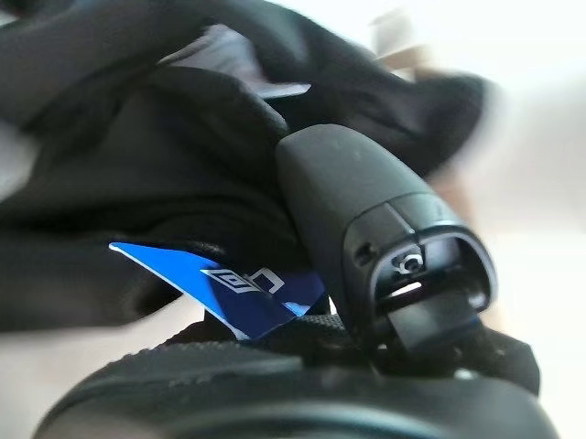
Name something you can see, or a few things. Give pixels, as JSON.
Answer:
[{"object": "blue tag", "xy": [229, 284]}]

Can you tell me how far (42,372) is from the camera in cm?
23.3
